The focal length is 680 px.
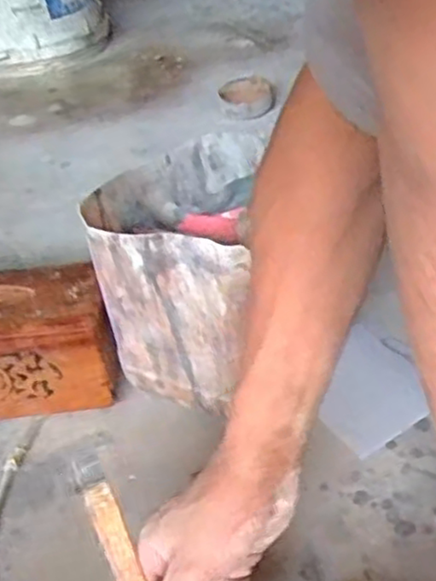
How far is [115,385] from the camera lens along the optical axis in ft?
2.12

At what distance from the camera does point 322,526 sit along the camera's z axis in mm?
525

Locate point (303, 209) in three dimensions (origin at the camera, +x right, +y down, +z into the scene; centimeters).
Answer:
(4.7, -4.5, 37.0)

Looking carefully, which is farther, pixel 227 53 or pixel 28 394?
pixel 227 53

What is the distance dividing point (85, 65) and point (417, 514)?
1140 mm

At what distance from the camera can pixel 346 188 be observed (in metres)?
0.37

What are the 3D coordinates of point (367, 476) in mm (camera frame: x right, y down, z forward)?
(125, 155, 559)

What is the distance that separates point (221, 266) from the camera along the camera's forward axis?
0.51 meters

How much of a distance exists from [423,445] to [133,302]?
27.6cm

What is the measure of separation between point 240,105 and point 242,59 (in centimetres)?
23.4

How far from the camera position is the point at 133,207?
644 mm

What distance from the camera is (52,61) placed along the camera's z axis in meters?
1.37

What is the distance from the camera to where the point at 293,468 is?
416mm

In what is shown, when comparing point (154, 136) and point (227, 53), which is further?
point (227, 53)

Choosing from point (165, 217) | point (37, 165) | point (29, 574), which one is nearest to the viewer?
point (29, 574)

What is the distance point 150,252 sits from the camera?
528 mm

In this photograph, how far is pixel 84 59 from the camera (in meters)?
1.39

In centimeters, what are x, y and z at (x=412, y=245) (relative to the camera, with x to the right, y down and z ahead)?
(5.1, -1.2, 17.5)

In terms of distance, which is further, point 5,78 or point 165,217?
point 5,78

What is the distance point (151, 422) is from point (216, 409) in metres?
0.07

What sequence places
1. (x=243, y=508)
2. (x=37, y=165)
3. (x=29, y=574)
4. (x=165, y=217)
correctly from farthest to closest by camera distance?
(x=37, y=165) > (x=165, y=217) > (x=29, y=574) > (x=243, y=508)

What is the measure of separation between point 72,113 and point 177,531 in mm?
964

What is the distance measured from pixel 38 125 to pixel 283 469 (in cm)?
95.0
